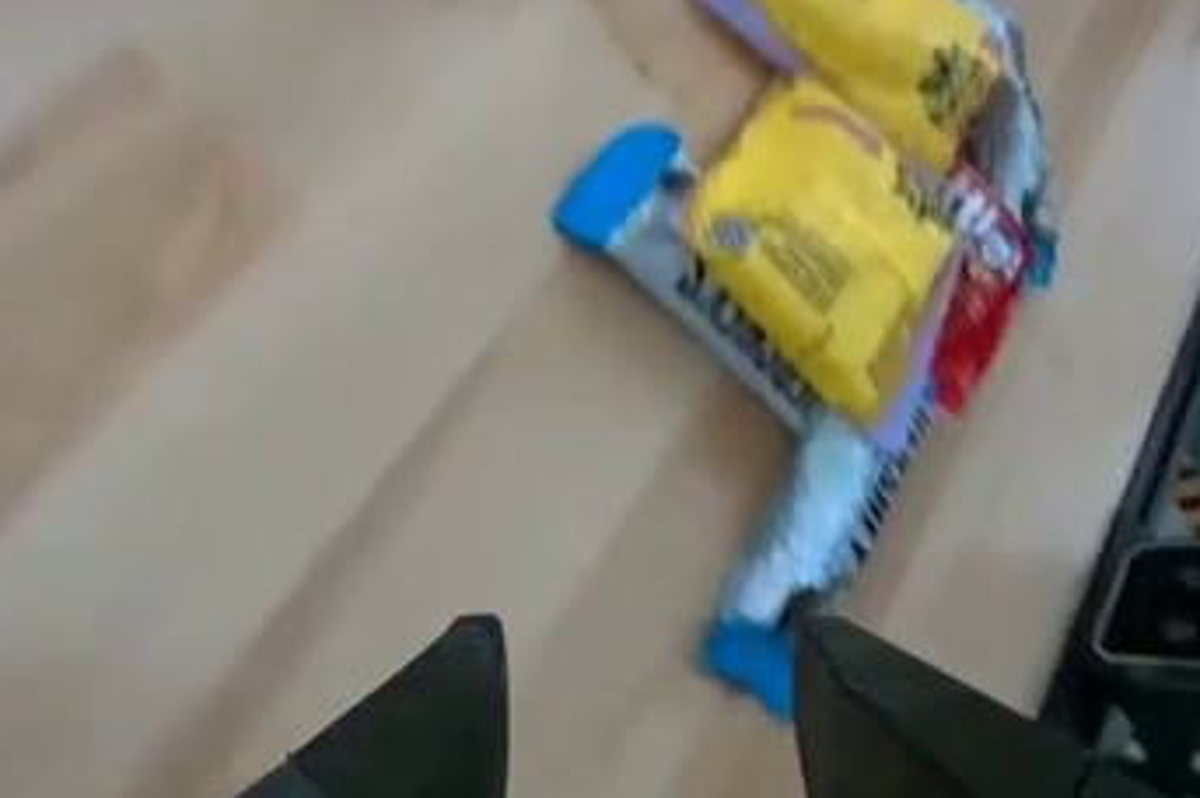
Query: Give your best guess for how wide the yellow pack located at 816,232 is. [inches] A rough figure will do. Write numbers in words.
Result: Two inches.
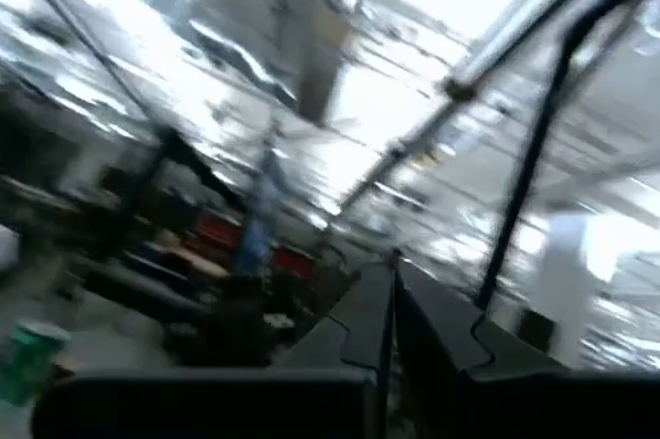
Query: Give your best guess for how wide the green can is. [inches] A rough figure will do. Write numbers in words.
Result: Two inches.
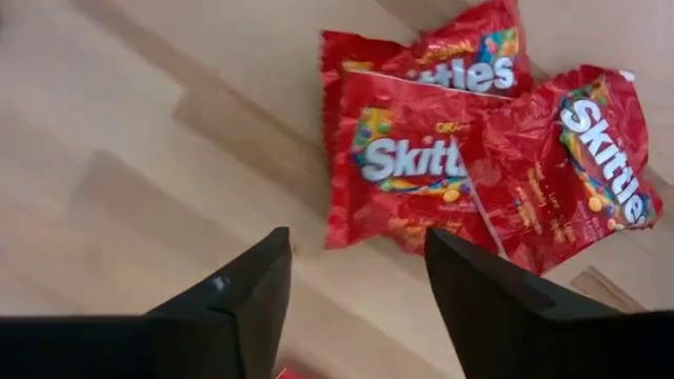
Query: Give your best guess for how wide the red candy located at 555,151 is. [inches] A rough figure will do. Write numbers in words.
Result: Three inches.
